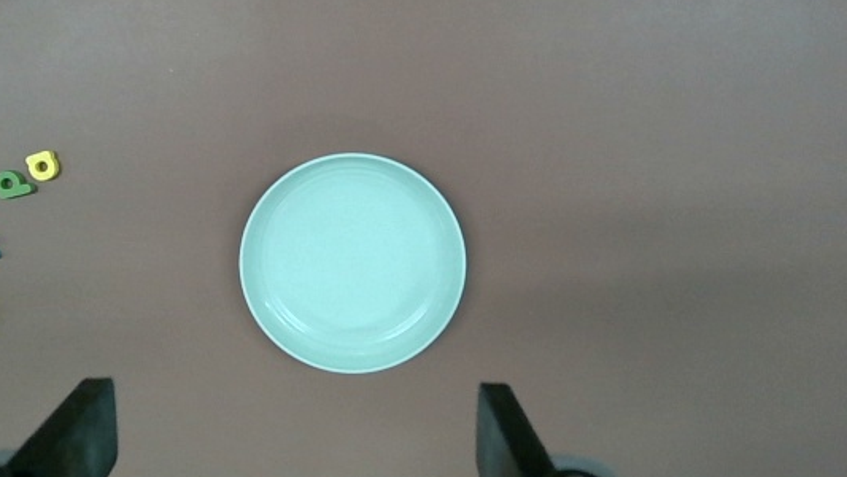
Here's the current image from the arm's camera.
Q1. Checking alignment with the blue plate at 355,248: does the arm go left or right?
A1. right

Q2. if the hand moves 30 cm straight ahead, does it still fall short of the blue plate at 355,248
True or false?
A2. true

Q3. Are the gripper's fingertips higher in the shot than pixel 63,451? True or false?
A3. true

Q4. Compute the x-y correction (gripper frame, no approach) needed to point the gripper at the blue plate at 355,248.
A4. right: 2.6 cm; down: 5.4 cm

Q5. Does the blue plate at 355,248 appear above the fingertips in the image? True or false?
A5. true

